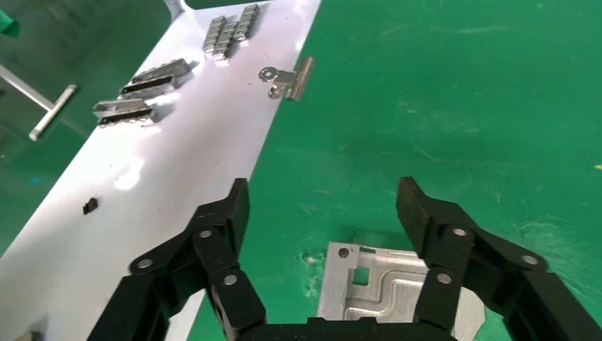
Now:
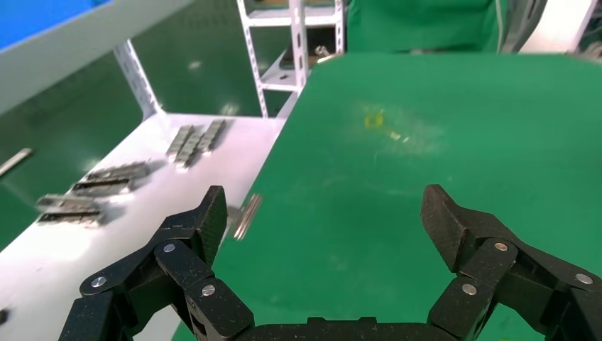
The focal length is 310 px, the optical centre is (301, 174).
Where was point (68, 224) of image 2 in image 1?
[125, 123]
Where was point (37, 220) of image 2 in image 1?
[98, 124]
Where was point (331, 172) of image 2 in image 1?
[389, 23]
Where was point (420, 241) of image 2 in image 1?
[504, 76]
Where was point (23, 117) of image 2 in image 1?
[59, 55]
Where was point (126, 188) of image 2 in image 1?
[171, 86]
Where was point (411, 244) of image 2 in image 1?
[493, 81]
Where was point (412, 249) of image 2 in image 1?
[494, 85]
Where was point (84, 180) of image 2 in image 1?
[130, 83]
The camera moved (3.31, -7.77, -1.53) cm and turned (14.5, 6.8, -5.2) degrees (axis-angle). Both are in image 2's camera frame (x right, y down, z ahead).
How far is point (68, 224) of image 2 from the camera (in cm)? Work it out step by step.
In image 1: (125, 123)
Lens distortion: small
Corrected for the turn = (125, 123) rotated by (-14.5, -6.8, 5.2) degrees = (78, 183)
Disparity in y = 183 - 224 = -41 px
Pixels from centre = 183 - 174 = 9 px
Depth = (focal length * move down - pixels from centre * move ahead) / disparity = (310 * (-7.77) - 9 * (-1.53)) / (-41) = (-2408.7 - (-13.77)) / (-41) = -2394.93 / (-41) = 58.4 cm
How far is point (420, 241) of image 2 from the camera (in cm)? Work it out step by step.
In image 1: (504, 76)
Lens distortion: small
Corrected for the turn = (504, 76) rotated by (-14.5, -6.8, 5.2) degrees = (452, 176)
Disparity in y = 176 - 241 = -65 px
Pixels from centre = 176 - 174 = 2 px
Depth = (focal length * move down - pixels from centre * move ahead) / disparity = (310 * (-7.77) - 2 * (-1.53)) / (-65) = (-2408.7 - (-3.06)) / (-65) = -2405.64 / (-65) = 37.0 cm
